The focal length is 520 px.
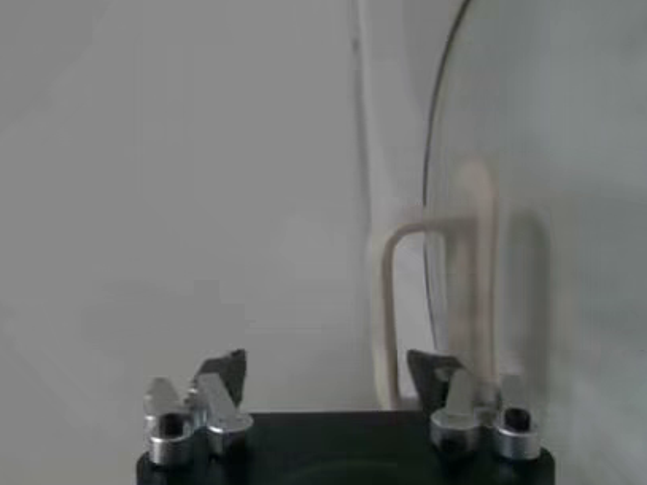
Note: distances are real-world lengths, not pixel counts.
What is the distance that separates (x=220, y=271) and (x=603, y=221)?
1.462 feet

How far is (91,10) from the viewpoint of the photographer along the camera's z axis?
0.493m

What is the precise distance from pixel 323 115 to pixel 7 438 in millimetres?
516

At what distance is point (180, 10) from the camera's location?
0.504 metres

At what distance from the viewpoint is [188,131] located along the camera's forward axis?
532 millimetres

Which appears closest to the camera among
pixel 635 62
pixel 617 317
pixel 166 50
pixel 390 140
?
pixel 635 62

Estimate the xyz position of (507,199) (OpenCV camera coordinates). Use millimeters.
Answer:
(84, -20, 242)

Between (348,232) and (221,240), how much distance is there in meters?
0.139

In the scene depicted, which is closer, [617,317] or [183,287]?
[617,317]

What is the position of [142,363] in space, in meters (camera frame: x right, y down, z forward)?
(-0.207, 0.137, 0.586)

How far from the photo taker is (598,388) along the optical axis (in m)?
0.193

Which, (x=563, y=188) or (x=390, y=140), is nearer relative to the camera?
(x=563, y=188)

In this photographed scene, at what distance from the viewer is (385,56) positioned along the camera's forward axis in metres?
0.436

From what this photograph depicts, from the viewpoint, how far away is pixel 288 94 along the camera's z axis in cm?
53.6

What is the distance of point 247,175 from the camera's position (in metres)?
0.551

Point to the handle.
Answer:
(387, 309)

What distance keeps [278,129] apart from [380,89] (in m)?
0.129

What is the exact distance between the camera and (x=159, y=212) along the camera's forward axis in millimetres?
548
